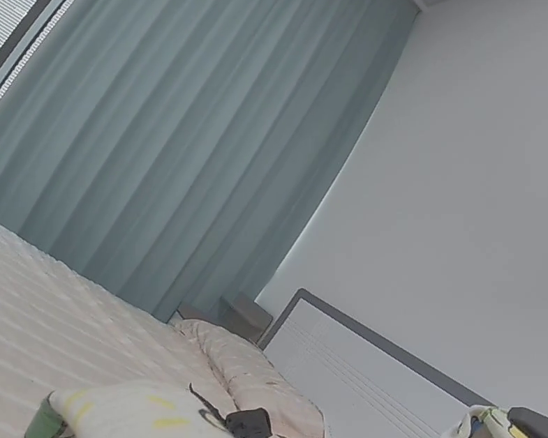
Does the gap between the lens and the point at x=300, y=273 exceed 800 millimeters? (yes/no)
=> Yes.
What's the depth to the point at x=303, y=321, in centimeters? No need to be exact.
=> 167
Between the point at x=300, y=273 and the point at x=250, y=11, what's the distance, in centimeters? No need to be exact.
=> 140
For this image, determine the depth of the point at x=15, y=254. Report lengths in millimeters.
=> 951
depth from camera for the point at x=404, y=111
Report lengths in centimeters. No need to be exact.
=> 203
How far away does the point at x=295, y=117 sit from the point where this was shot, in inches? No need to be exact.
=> 78
